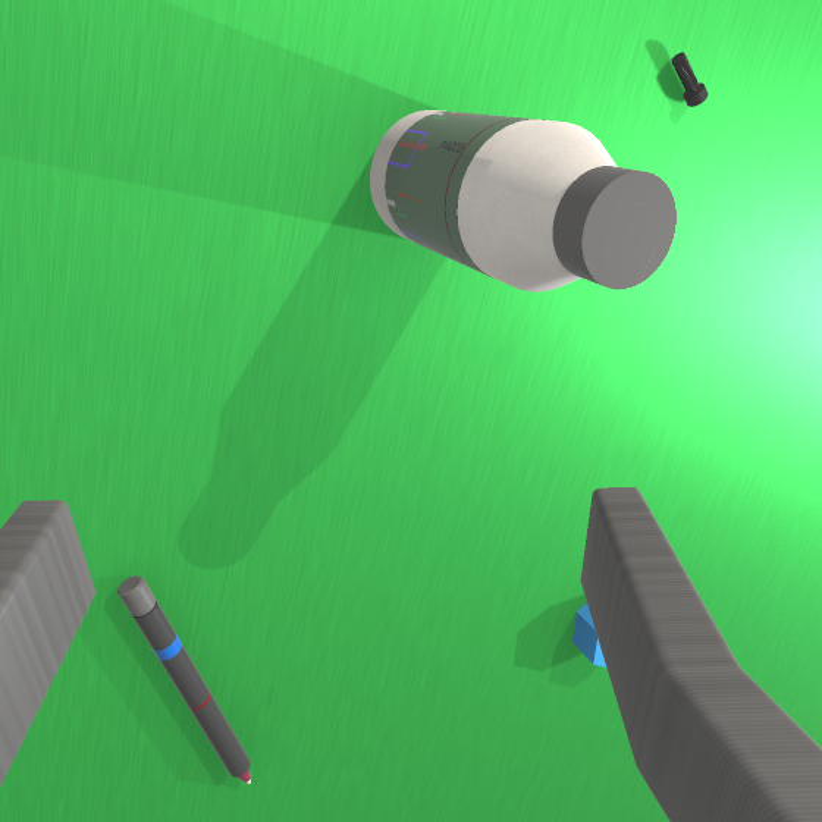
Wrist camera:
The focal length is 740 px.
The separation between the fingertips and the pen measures 256 mm.
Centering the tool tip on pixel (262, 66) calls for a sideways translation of 37 mm to the left.
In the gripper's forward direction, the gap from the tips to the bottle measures 128 mm.
